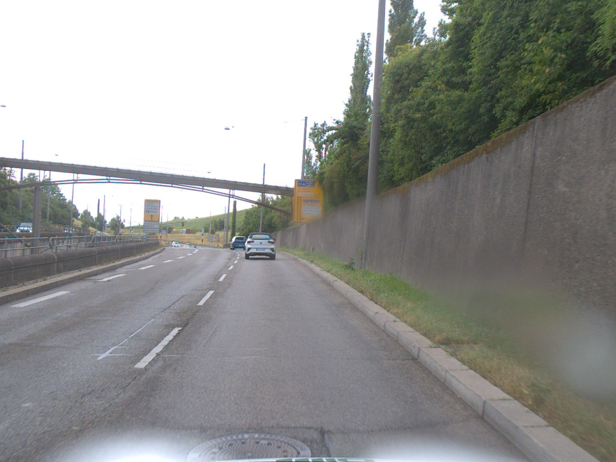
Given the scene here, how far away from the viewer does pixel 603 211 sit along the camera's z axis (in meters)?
6.72

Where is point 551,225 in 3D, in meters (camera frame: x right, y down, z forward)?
(3.06, -0.07, 7.87)

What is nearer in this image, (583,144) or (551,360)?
(551,360)

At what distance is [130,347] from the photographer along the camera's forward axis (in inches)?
315

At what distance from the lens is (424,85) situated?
1755 cm

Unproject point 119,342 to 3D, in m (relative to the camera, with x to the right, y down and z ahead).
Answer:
(-2.57, 1.45, 8.43)

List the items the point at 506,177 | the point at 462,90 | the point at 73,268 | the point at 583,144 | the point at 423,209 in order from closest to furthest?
1. the point at 583,144
2. the point at 506,177
3. the point at 423,209
4. the point at 462,90
5. the point at 73,268

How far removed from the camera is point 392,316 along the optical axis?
10407 mm

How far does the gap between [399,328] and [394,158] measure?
1668 centimetres

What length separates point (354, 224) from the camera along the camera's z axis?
84.8 feet

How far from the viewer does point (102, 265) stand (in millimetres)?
22914

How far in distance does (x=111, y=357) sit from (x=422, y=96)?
1226cm

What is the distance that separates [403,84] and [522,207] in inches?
463

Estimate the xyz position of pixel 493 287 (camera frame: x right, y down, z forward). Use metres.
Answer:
(2.84, 0.82, 9.62)

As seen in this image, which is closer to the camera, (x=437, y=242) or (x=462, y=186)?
(x=462, y=186)

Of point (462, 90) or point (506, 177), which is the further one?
point (462, 90)

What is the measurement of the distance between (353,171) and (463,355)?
88.3ft

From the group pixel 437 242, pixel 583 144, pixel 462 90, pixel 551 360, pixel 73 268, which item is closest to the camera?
pixel 551 360

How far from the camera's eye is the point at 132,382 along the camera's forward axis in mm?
6257

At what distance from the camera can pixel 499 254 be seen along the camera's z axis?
9.51 m

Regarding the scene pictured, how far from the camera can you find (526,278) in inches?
333

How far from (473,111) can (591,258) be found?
346 inches

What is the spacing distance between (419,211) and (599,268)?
8455 mm
